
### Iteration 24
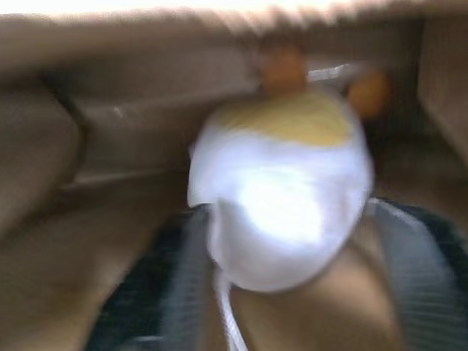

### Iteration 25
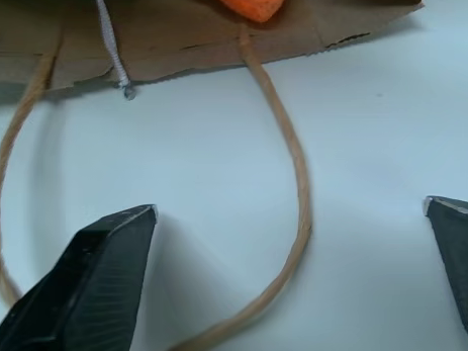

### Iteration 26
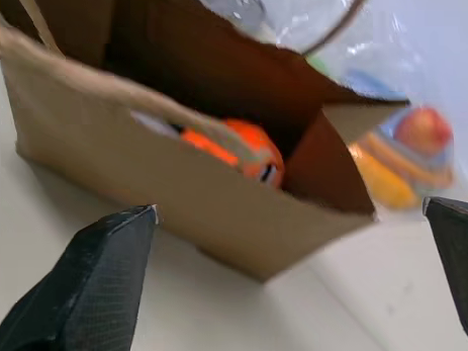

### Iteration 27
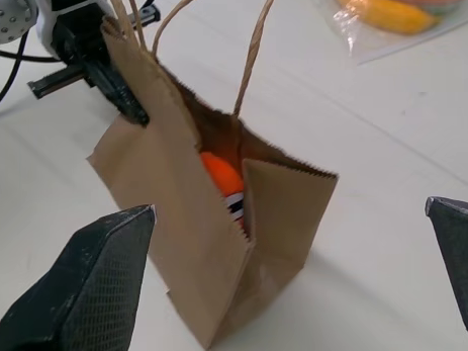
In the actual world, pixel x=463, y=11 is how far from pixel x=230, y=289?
Around 569 millimetres

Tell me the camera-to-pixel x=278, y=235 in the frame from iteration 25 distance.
Around 104 millimetres

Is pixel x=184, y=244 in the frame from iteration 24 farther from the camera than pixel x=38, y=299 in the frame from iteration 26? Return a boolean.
True

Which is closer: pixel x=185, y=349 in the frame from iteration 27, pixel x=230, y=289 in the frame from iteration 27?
Pixel x=230, y=289 in the frame from iteration 27

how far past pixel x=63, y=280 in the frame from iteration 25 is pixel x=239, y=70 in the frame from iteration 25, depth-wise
Around 70 millimetres

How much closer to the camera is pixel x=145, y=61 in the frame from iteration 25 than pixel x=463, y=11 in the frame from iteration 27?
416 millimetres

